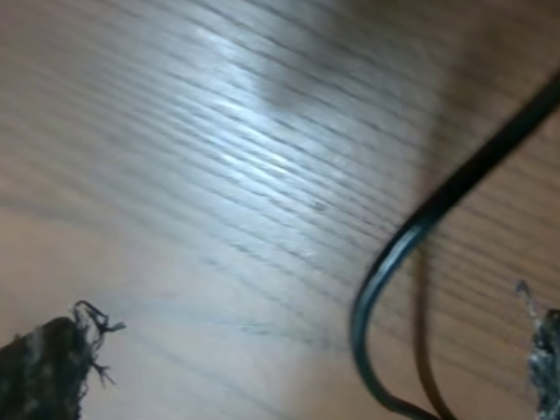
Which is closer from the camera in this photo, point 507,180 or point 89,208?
point 507,180

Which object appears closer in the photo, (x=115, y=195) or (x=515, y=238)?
(x=515, y=238)

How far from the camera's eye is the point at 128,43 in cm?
13.0

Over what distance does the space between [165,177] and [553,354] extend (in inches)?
4.55

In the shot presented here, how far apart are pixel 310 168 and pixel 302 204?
0.013 m

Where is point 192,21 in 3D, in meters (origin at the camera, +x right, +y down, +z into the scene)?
(-0.022, -0.048, 0.121)

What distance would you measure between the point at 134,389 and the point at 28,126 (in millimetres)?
141

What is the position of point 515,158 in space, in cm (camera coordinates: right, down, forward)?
(5.9, -1.3, 11.6)

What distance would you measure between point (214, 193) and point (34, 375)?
76 mm

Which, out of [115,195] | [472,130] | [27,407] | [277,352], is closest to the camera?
[27,407]

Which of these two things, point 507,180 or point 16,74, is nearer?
point 507,180

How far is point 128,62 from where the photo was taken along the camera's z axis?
13.3 centimetres

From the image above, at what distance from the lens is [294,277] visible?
6.42 inches

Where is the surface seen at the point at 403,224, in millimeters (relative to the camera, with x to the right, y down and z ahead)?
(36, 4, 138)

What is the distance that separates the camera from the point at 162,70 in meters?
0.131

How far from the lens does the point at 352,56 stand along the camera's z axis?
0.114 m

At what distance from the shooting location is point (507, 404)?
16.9 centimetres

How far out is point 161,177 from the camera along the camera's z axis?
154 millimetres

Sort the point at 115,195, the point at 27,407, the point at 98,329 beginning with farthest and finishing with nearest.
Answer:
1. the point at 98,329
2. the point at 115,195
3. the point at 27,407

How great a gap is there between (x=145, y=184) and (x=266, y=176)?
0.043m

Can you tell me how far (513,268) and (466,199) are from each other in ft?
0.089

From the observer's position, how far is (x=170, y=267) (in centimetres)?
17.9

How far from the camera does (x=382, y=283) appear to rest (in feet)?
0.501
